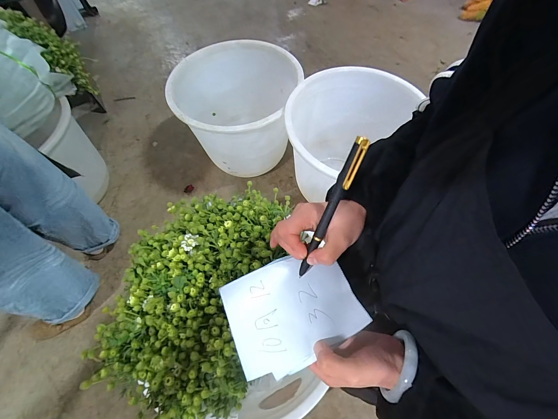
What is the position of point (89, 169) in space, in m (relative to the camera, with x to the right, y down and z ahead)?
(-1.129, -0.240, 1.565)

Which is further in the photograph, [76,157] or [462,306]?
[76,157]

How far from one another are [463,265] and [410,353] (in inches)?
4.69

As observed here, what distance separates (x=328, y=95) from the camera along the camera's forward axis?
1267 millimetres

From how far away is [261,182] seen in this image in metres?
1.535

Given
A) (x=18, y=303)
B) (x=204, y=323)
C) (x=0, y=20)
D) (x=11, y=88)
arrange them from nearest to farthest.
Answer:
(x=204, y=323)
(x=18, y=303)
(x=11, y=88)
(x=0, y=20)

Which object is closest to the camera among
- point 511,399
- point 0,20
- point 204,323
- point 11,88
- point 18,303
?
point 511,399

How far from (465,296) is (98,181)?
189.0cm

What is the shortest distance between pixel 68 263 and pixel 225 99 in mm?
1116

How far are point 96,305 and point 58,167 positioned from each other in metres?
0.696

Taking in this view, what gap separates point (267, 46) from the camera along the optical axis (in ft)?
4.432

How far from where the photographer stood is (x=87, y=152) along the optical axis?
1550 mm

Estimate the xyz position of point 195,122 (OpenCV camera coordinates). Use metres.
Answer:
(-0.348, -0.362, 1.100)

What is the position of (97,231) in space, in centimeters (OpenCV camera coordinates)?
(-86.8, 10.4, 125.8)

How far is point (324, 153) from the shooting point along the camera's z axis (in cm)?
149.0

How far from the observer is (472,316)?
17.9 cm

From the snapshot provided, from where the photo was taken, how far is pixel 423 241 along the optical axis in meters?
0.225

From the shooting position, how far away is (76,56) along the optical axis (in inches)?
49.73

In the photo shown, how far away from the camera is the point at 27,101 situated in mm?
1198

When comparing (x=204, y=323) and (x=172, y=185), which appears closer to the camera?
(x=204, y=323)

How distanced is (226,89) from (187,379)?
139.8cm

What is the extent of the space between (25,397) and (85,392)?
10.28 inches

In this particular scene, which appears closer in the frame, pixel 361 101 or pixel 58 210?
pixel 58 210
